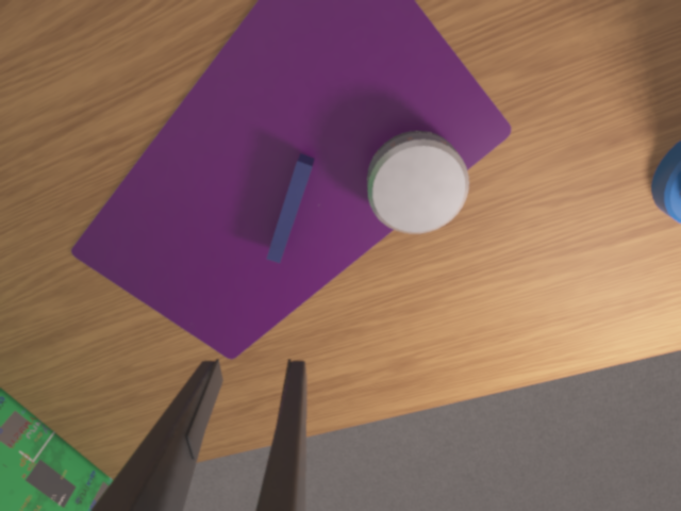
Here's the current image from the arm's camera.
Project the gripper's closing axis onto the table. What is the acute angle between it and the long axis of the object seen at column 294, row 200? 69°
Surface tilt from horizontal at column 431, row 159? 0°
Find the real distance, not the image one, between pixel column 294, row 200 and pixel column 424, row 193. 11.4 cm
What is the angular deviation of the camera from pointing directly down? 31°
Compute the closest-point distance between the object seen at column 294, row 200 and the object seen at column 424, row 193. 4.9 cm
